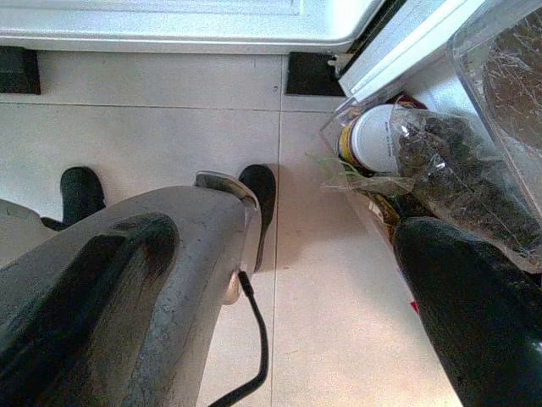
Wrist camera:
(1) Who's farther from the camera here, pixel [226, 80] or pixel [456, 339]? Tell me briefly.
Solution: That's pixel [226, 80].
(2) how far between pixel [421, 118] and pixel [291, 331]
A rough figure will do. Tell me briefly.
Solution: Straight line: 49 cm.
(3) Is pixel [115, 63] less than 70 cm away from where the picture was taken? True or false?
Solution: true
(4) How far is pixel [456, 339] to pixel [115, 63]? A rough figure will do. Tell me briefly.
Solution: I'd say 64 cm.
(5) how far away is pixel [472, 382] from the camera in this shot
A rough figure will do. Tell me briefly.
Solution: 7 cm, roughly.
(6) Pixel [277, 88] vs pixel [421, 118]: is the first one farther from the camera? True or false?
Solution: true
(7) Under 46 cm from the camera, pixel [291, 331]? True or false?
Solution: false
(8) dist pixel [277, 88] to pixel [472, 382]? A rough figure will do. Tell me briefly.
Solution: Looks like 57 cm.
